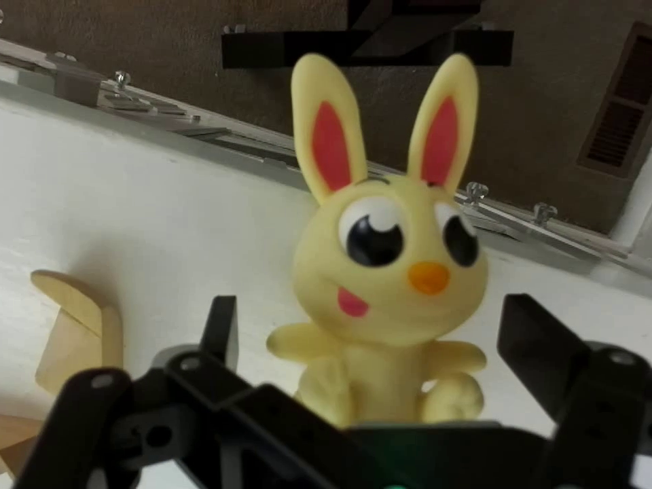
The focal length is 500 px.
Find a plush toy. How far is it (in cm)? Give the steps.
Pixel: (390, 285)
Edge pixels: (301, 238), (479, 243)
Apparent span = √((479 - 301)² + (243 - 238)²) = 178 px
Actual span ≈ 4.8 cm
Depth = focal length · actual span / apparent span = 500 · 4.8 / 178 = 13.5 cm
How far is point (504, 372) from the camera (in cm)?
18.3
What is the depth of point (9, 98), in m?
0.16
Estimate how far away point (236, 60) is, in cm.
104.2
